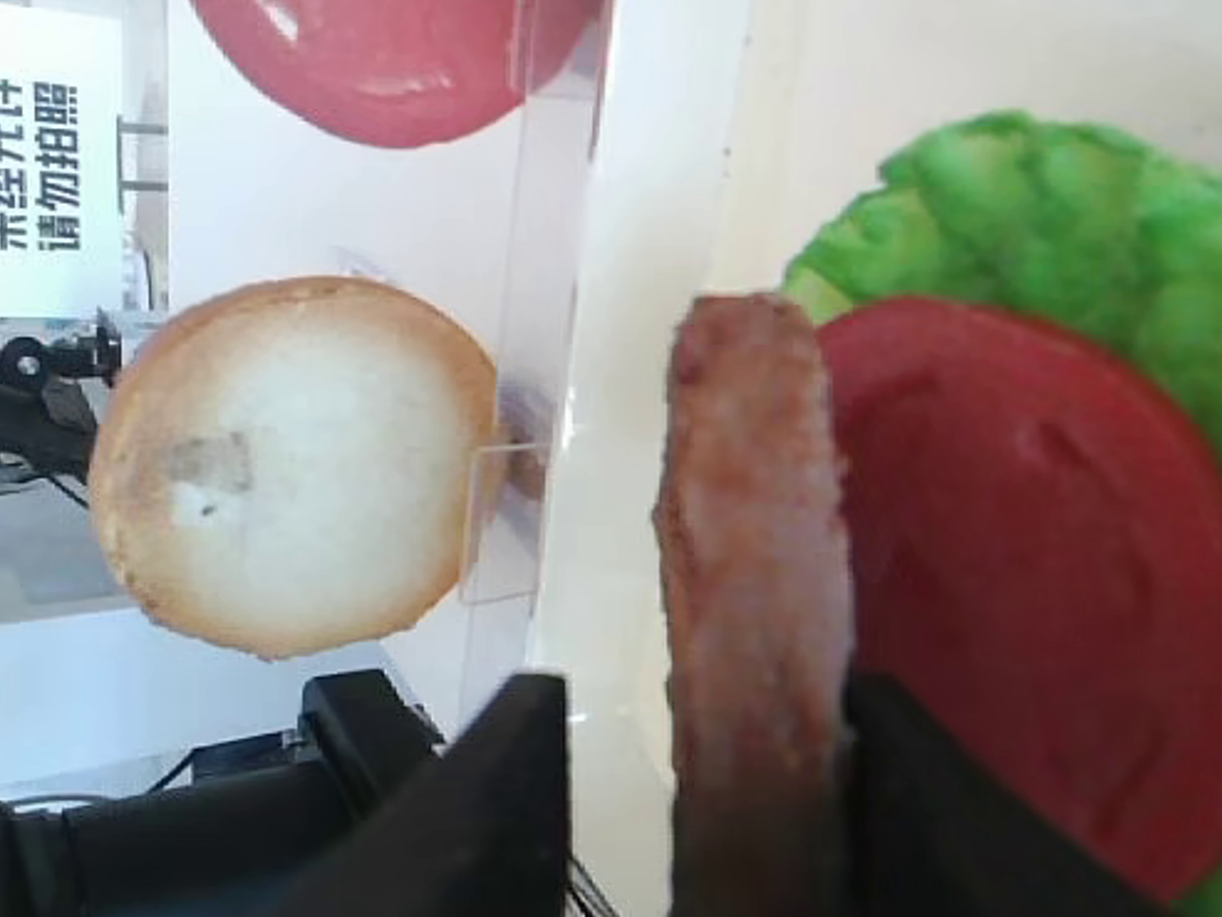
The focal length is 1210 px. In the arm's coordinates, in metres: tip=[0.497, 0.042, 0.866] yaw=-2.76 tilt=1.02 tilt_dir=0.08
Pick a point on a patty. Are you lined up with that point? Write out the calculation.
Patty: pixel (757, 695)
Spot straight below the gripper: (1009, 687)
Gap right in the image ≈ 0.010 m, ignoring height (the point only appears left of the landing spot because of the viewpoint)
Gap up in the image ≈ 0.008 m
Image right, in the arm's axes = (cos(yaw), sin(yaw)) = (cos(-2.76), sin(-2.76)) = (-0.928, -0.372)
Image up, in the arm's axes = (-sin(yaw), cos(yaw)) = (0.372, -0.928)
Move = gap right · image right + gap up · image up = 0.010 · (-0.928, -0.372) + 0.008 · (0.372, -0.928) = (-0.006, -0.011) m
Target = tip + move = (0.497, 0.042) + (-0.006, -0.011) = (0.491, 0.031) m
Length of the move = √((-0.006)² + (-0.011)²) = 0.013 m
Lined up (within 0.02 m)? 0.013 < 0.02, so yes
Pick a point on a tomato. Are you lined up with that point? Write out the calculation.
Tomato: pixel (1042, 620)
Spot straight below the gripper: (1009, 687)
Gap right in the image ≈ 0.005 m
Gap up in the image ≈ 0.009 m
Image right, in the arm's axes = (cos(yaw), sin(yaw)) = (cos(-2.76), sin(-2.76)) = (-0.928, -0.372)
Image up, in the arm's axes = (-sin(yaw), cos(yaw)) = (0.372, -0.928)
Move = gap right · image right + gap up · image up = 0.005 · (-0.928, -0.372) + 0.009 · (0.372, -0.928) = (-0.001, -0.010) m
Target = tip + move = (0.497, 0.042) + (-0.001, -0.010) = (0.496, 0.032) m
Length of the move = √((-0.001)² + (-0.010)²) = 0.010 m
Lined up (within 0.02 m)? 0.010 < 0.02, so yes
